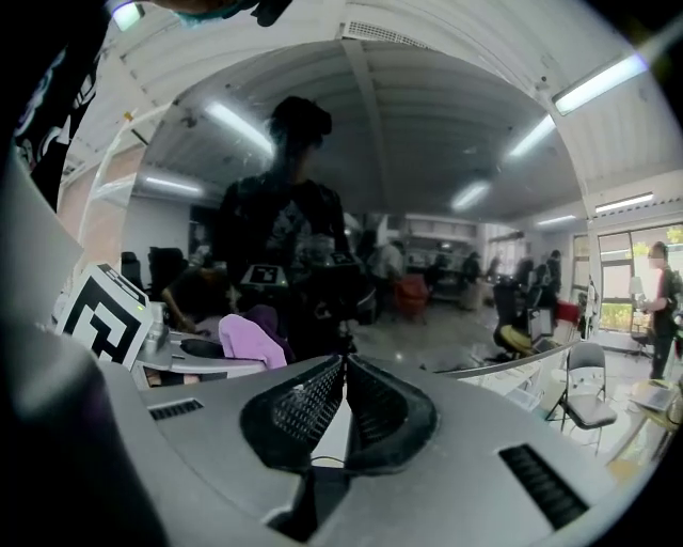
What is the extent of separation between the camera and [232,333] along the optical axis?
145 mm

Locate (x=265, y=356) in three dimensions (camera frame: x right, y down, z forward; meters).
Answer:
(-0.087, 0.097, 0.159)

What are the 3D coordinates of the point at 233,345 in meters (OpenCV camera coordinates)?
(-0.115, 0.079, 0.141)

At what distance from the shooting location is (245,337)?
0.15 m

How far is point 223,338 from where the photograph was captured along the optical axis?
14.2 centimetres

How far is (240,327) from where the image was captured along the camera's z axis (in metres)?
0.15

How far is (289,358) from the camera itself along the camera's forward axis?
0.19 metres

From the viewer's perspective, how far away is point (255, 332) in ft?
0.54

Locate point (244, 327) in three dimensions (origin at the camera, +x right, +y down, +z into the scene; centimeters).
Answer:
(-10.8, 6.3, 15.7)

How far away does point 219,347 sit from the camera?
0.15m

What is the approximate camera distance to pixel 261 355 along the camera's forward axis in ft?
0.52

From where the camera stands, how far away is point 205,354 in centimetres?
13.5
